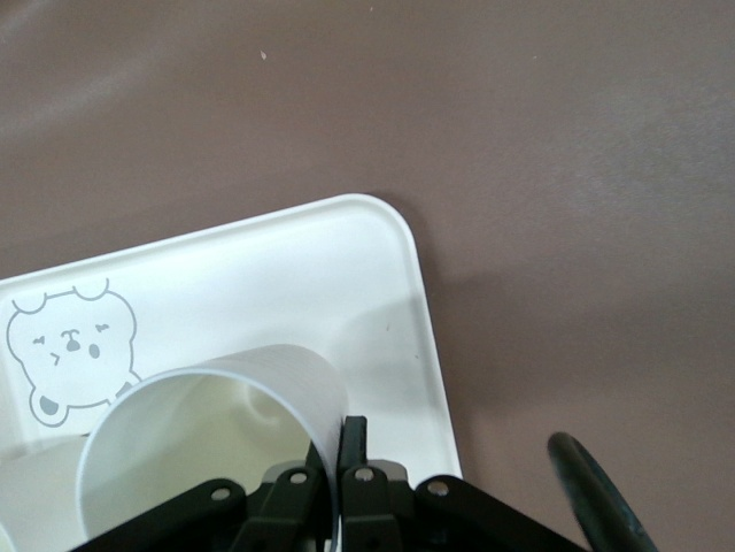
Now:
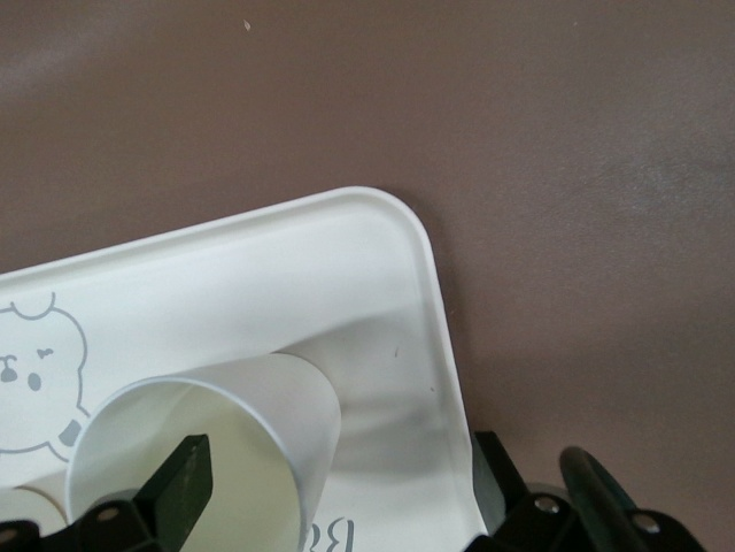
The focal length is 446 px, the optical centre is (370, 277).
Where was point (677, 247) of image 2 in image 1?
[613, 243]
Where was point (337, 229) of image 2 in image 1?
[339, 227]
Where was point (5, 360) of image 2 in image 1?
[69, 333]
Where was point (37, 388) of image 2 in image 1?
[96, 356]
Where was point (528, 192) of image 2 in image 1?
[495, 197]
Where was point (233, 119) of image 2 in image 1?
[252, 134]
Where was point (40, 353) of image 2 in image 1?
[98, 328]
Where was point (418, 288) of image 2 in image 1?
[405, 275]
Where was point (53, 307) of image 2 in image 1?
[107, 290]
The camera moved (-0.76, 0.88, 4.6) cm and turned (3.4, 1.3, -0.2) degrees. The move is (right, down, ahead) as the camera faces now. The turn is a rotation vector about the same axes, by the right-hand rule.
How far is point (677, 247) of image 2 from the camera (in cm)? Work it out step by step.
In image 1: (613, 243)
Lens distortion: small
Without the rotation = (613, 243) rotated by (-3.4, -1.3, 0.2) degrees = (599, 271)
Parallax in x = 599 - 677 = -78 px
Pixels from centre = 599 - 370 = 229 px
Depth = (focal length * move right - pixels from centre * move ahead) / parallax = (446 * (-0.76) - 229 * 4.6) / (-78) = (-338.96 - 1053.4) / (-78) = -1392.36 / (-78) = 17.9 cm
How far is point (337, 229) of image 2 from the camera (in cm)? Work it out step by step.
In image 1: (339, 227)
Lens distortion: small
Without the rotation = (339, 227) rotated by (-3.4, -1.3, 0.2) degrees = (329, 253)
Parallax in y = 253 - 229 = 24 px
Pixels from centre = 253 - 277 = -24 px
Depth = (focal length * move down - pixels from centre * move ahead) / parallax = (446 * 0.88 - (-24) * 4.6) / 24 = (392.48 - (-110.4)) / 24 = 502.88 / 24 = 21.0 cm
